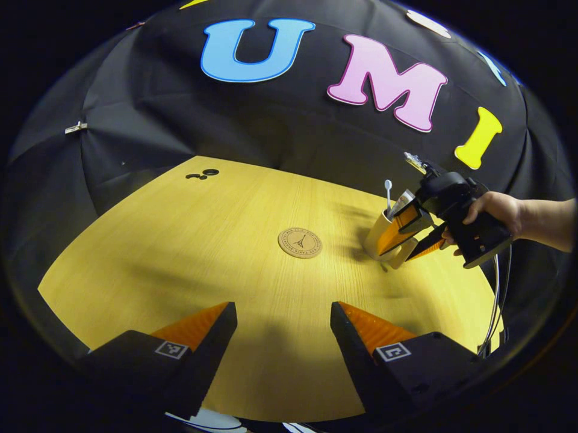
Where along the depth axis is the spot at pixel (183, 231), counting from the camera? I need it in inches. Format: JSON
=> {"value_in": 13.0}
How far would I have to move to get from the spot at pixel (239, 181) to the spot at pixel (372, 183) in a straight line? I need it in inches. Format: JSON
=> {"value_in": 17.6}
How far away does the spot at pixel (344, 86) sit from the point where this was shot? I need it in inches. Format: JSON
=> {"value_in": 16.2}
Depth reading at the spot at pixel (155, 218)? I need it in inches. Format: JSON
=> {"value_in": 13.2}
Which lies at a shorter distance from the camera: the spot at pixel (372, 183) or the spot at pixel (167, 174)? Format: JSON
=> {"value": "spot at pixel (167, 174)"}
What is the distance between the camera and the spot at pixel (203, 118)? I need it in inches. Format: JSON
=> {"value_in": 20.6}
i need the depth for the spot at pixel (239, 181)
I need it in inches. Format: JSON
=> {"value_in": 21.8}
